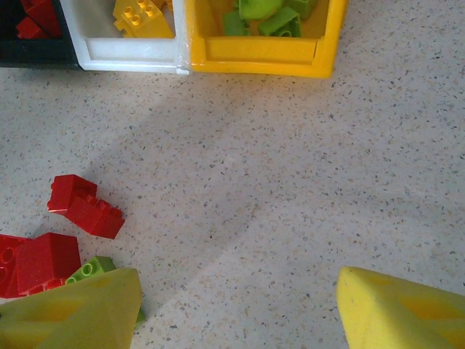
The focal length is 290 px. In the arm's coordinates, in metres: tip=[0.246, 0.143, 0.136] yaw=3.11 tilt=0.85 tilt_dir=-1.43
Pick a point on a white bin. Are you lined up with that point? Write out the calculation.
White bin: pixel (131, 49)
Going straight down, the gripper lands at: (272, 285)
Offset right in the image ≈ -0.112 m
Offset up in the image ≈ 0.203 m
Image right, in the arm's axes = (cos(yaw), sin(yaw)) = (cos(3.11), sin(3.11)) = (-1.000, 0.032)
Image up, in the arm's axes = (-sin(yaw), cos(yaw)) = (-0.032, -1.000)
Move = offset right × image right + offset up × image up = -0.112 × (-1.000, 0.032) + 0.203 × (-0.032, -1.000) = (0.106, -0.207) m
Goal = tip + move = (0.246, 0.143) + (0.106, -0.207) = (0.352, -0.064) m
Length of the move = √(0.106² + (-0.207)²) = 0.233 m
Lined up (within 0.02 m)? 0.233 ≥ 0.02, so no
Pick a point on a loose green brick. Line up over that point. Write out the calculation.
Loose green brick: pixel (91, 270)
Going straight down, the gripper lands at: (272, 285)
Offset right in the image ≈ -0.135 m
Offset up in the image ≈ 0.012 m
Image right, in the arm's axes = (cos(yaw), sin(yaw)) = (cos(3.11), sin(3.11)) = (-1.000, 0.032)
Image up, in the arm's axes = (-sin(yaw), cos(yaw)) = (-0.032, -1.000)
Move = offset right × image right + offset up × image up = -0.135 × (-1.000, 0.032) + 0.012 × (-0.032, -1.000) = (0.135, -0.016) m
Goal = tip + move = (0.246, 0.143) + (0.135, -0.016) = (0.381, 0.127) m
Length of the move = √(0.135² + (-0.016)²) = 0.136 m
Already lined up (within 0.02 m)? 0.136 ≥ 0.02, so no
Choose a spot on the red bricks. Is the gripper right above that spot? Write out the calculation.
Red bricks: pixel (43, 262)
Going straight down, the gripper lands at: (272, 285)
Offset right in the image ≈ -0.172 m
Offset up in the image ≈ 0.018 m
Image right, in the arm's axes = (cos(yaw), sin(yaw)) = (cos(3.11), sin(3.11)) = (-1.000, 0.032)
Image up, in the arm's axes = (-sin(yaw), cos(yaw)) = (-0.032, -1.000)
Move = offset right × image right + offset up × image up = -0.172 × (-1.000, 0.032) + 0.018 × (-0.032, -1.000) = (0.171, -0.024) m
Goal = tip + move = (0.246, 0.143) + (0.171, -0.024) = (0.417, 0.119) m
Length of the move = √(0.171² + (-0.024)²) = 0.173 m
Lined up (within 0.02 m)? 0.173 ≥ 0.02, so no
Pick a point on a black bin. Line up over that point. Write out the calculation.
Black bin: pixel (33, 53)
Going straight down, the gripper lands at: (272, 285)
Offset right in the image ≈ -0.231 m
Offset up in the image ≈ 0.228 m
Image right, in the arm's axes = (cos(yaw), sin(yaw)) = (cos(3.11), sin(3.11)) = (-1.000, 0.032)
Image up, in the arm's axes = (-sin(yaw), cos(yaw)) = (-0.032, -1.000)
Move = offset right × image right + offset up × image up = -0.231 × (-1.000, 0.032) + 0.228 × (-0.032, -1.000) = (0.224, -0.235) m
Goal = tip + move = (0.246, 0.143) + (0.224, -0.235) = (0.470, -0.092) m
Length of the move = √(0.224² + (-0.235)²) = 0.325 m
Already lined up (within 0.02 m)? 0.325 ≥ 0.02, so no
